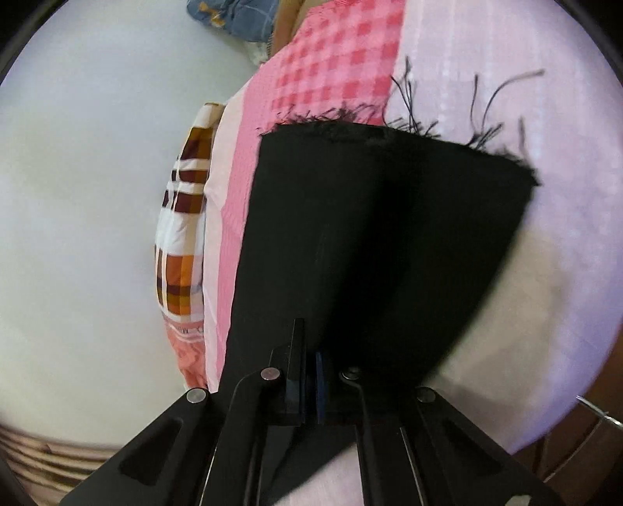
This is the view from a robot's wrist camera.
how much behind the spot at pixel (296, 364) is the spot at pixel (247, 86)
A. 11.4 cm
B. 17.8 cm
B

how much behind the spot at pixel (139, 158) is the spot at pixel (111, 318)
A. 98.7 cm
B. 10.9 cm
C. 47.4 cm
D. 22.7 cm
B

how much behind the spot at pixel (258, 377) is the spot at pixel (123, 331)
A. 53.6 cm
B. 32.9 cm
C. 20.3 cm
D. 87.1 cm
A

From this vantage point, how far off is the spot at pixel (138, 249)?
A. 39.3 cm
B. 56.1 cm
B

